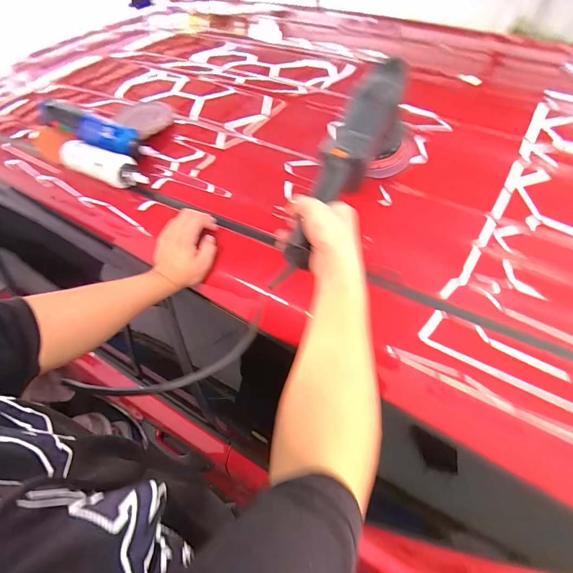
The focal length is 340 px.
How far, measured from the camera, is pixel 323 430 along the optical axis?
27.3cm

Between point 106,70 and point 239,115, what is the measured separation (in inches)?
29.16

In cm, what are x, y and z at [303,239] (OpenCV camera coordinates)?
(2.1, -5.8, 41.4)

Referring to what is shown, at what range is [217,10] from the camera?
151.5cm

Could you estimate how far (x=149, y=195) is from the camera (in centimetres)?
67.4

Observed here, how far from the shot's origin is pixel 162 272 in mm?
564

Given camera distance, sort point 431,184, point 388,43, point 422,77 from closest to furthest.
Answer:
1. point 431,184
2. point 422,77
3. point 388,43

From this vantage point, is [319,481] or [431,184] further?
[431,184]

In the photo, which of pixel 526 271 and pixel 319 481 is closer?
pixel 319 481

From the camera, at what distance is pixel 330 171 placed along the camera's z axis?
0.460 m

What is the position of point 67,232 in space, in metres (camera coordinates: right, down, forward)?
(-0.492, -0.121, 0.762)

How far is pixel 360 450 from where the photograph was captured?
0.856 feet

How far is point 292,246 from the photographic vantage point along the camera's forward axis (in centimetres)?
41.4

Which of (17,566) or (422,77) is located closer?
(17,566)

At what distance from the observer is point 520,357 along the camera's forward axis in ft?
1.740

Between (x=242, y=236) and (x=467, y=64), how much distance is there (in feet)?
3.239

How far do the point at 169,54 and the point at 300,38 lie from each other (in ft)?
2.353

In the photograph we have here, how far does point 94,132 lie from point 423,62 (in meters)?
1.032

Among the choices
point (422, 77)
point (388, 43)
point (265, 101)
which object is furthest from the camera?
point (265, 101)

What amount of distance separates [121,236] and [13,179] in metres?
0.326

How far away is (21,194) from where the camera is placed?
79.2 centimetres

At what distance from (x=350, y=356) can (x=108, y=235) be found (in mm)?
701

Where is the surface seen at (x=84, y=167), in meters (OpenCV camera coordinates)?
(-0.410, -0.241, 0.686)
